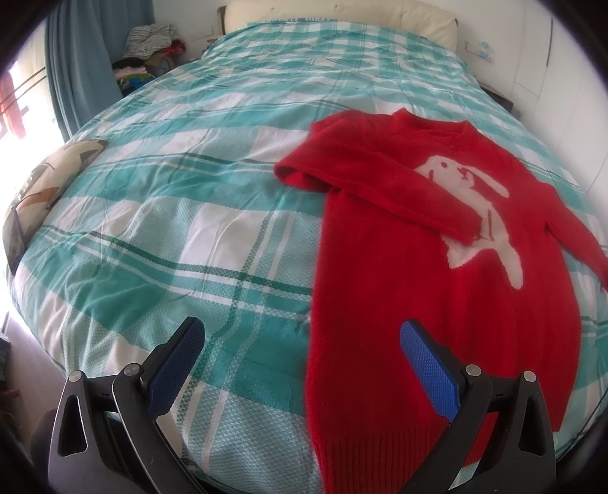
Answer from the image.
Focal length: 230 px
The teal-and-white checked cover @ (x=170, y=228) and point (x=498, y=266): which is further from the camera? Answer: The teal-and-white checked cover @ (x=170, y=228) sits farther back.
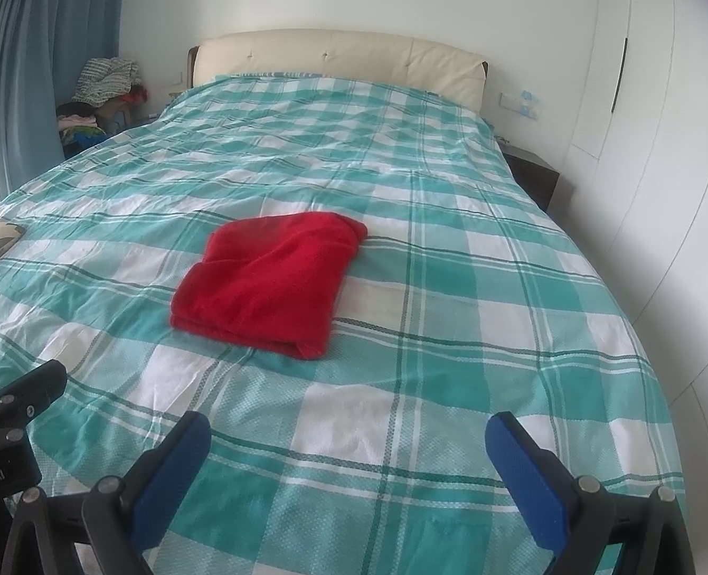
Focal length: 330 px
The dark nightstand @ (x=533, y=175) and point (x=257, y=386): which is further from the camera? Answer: The dark nightstand @ (x=533, y=175) sits farther back.
